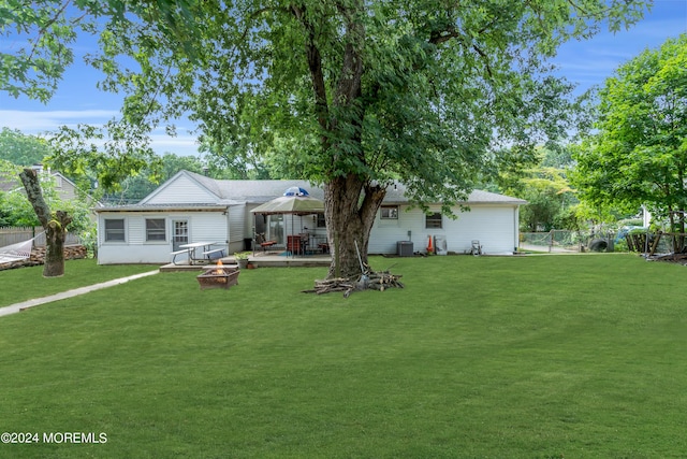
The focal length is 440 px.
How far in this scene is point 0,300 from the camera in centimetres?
1155

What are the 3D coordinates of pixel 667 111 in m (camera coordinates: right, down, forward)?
(14.25, -5.20, 19.20)

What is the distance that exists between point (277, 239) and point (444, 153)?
13.2 m

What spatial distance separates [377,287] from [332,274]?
5.09 ft

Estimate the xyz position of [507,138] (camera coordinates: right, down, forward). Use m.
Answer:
(5.99, -3.34, 15.95)

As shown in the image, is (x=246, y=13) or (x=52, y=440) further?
(x=246, y=13)

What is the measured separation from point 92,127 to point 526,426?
1124cm

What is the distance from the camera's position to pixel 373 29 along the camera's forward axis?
841cm

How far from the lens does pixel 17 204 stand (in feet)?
76.9

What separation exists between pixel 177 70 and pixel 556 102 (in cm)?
1319

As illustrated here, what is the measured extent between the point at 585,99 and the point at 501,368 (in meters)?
15.0

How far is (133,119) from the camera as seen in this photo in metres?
11.6

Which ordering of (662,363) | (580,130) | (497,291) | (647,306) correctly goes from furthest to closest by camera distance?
1. (580,130)
2. (497,291)
3. (647,306)
4. (662,363)

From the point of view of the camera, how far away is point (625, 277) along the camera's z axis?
14.0 meters

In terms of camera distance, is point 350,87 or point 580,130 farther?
point 580,130

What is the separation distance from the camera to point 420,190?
13453 millimetres

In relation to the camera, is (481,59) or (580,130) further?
(580,130)

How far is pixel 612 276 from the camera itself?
46.7 ft

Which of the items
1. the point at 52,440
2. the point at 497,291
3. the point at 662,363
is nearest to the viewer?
the point at 52,440

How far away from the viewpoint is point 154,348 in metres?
6.82

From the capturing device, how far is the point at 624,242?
1022 inches

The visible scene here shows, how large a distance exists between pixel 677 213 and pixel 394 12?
16.5 meters

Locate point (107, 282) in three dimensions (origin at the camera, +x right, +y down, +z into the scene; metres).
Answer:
(-7.85, 1.75, 14.53)
